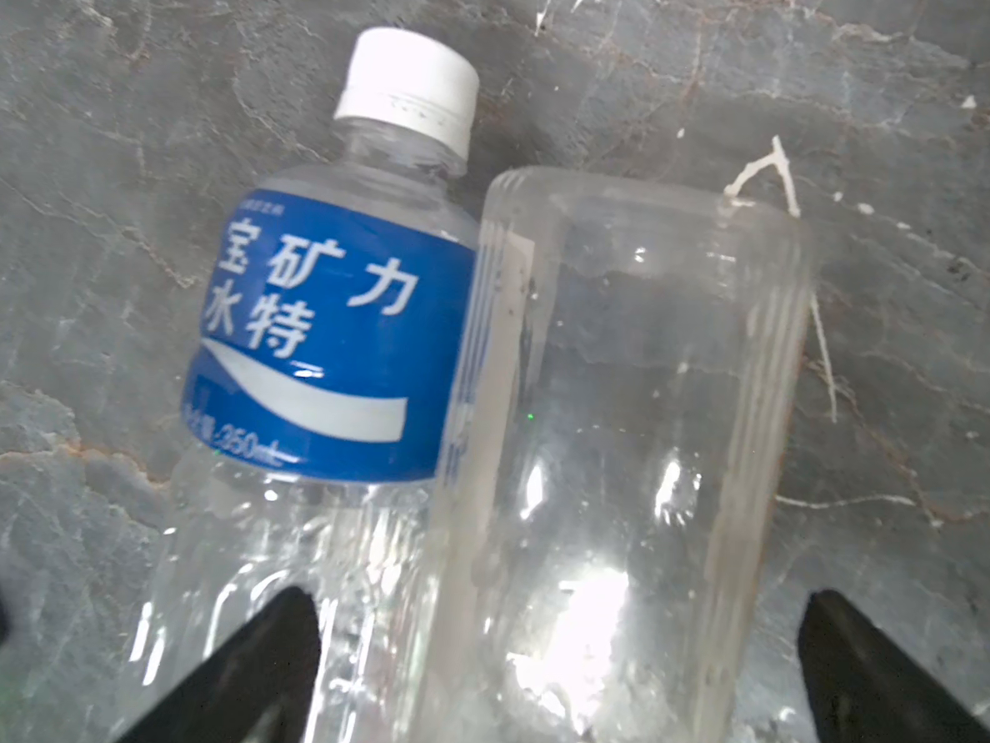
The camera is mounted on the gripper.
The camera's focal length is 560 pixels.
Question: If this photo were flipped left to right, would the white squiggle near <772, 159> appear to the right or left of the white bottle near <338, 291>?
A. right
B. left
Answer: B

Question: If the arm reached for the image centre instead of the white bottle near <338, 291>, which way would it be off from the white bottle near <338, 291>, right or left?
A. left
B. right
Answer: B

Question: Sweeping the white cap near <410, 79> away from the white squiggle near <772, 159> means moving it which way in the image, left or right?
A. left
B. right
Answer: A

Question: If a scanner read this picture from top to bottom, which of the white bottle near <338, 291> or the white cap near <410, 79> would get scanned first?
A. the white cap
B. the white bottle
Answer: A

